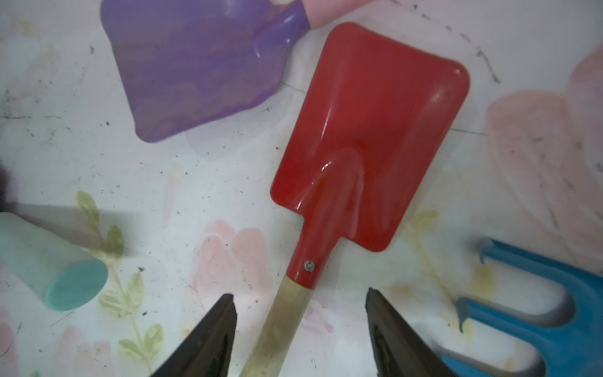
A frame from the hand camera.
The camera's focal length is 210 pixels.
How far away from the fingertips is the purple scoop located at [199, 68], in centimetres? From the end effector fingertips to the purple scoop located at [199, 68] it is 12.4 cm.
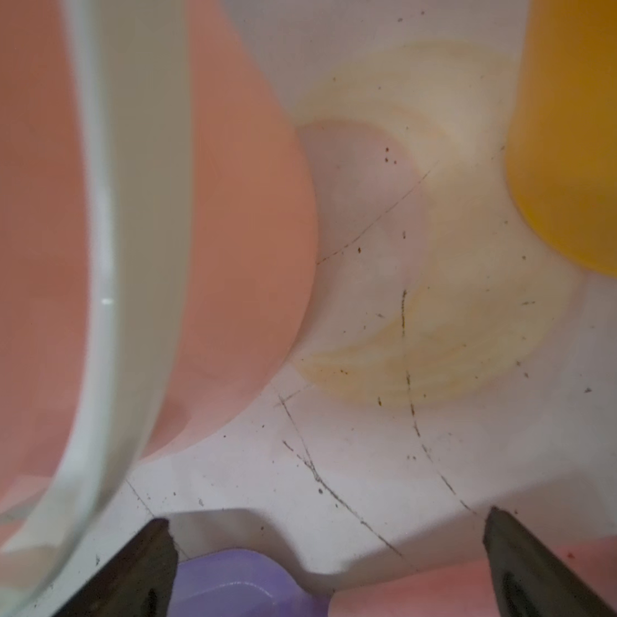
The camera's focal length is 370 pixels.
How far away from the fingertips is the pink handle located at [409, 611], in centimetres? From the end effector fingertips to the pink handle located at [409, 611] it is 5.3 cm.
